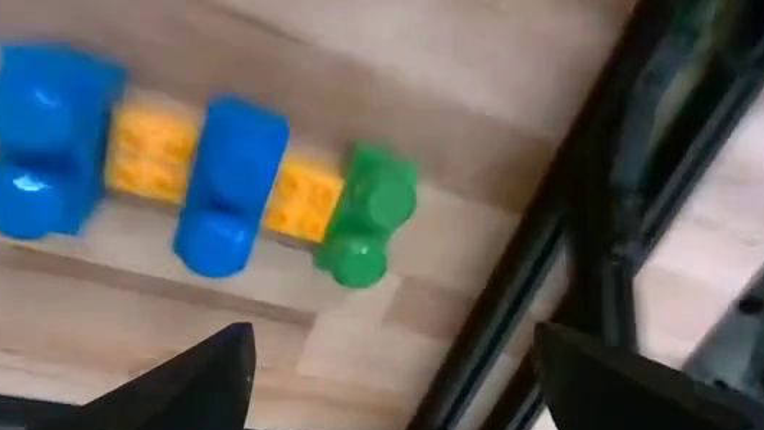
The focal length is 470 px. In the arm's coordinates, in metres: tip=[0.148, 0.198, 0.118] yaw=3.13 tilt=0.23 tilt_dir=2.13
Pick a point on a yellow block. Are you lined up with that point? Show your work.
Yellow block: at (310, 182)
Spot straight below the gripper: (349, 169)
Gap right in the image ~ -0.018 m
Gap up in the image ~ -0.002 m
Image right, in the arm's axes = (cos(yaw), sin(yaw)) = (cos(3.13), sin(3.13)) = (-1.000, 0.012)
Image up, in the arm's axes = (-sin(yaw), cos(yaw)) = (-0.012, -1.000)
Move = gap right * image right + gap up * image up = -0.018 * (-1.000, 0.012) + (-0.002) * (-0.012, -1.000) = (0.018, 0.002) m
New position = tip + move = (0.148, 0.198) + (0.018, 0.002) = (0.166, 0.200) m
Distance to move = sqrt(0.018**2 + 0.002**2) = 0.018 m
Lined up (within 0.02 m)? 0.018 < 0.02, so yes
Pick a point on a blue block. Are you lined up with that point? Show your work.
Blue block: at (247, 132)
Spot straight below the gripper: (349, 169)
Gap right in the image ~ -0.039 m
Gap up in the image ~ 0.026 m
Image right, in the arm's axes = (cos(yaw), sin(yaw)) = (cos(3.13), sin(3.13)) = (-1.000, 0.012)
Image up, in the arm's axes = (-sin(yaw), cos(yaw)) = (-0.012, -1.000)
Move = gap right * image right + gap up * image up = -0.039 * (-1.000, 0.012) + 0.026 * (-0.012, -1.000) = (0.039, -0.026) m
New position = tip + move = (0.148, 0.198) + (0.039, -0.026) = (0.187, 0.172) m
Distance to move = sqrt(0.039**2 + (-0.026)**2) = 0.047 m
Lined up (within 0.02 m)? 0.047 >= 0.02, so no
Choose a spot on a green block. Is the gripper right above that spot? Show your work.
Green block: at (378, 202)
Spot straight below the gripper: (349, 169)
Gap right in the image ~ 0.011 m
Gap up in the image ~ -0.011 m
Image right, in the arm's axes = (cos(yaw), sin(yaw)) = (cos(3.13), sin(3.13)) = (-1.000, 0.012)
Image up, in the arm's axes = (-sin(yaw), cos(yaw)) = (-0.012, -1.000)
Move = gap right * image right + gap up * image up = 0.011 * (-1.000, 0.012) + (-0.011) * (-0.012, -1.000) = (-0.011, 0.011) m
New position = tip + move = (0.148, 0.198) + (-0.011, 0.011) = (0.137, 0.209) m
Distance to move = sqrt((-0.011)**2 + 0.011**2) = 0.016 m
Lined up (within 0.02 m)? 0.016 < 0.02, so yes
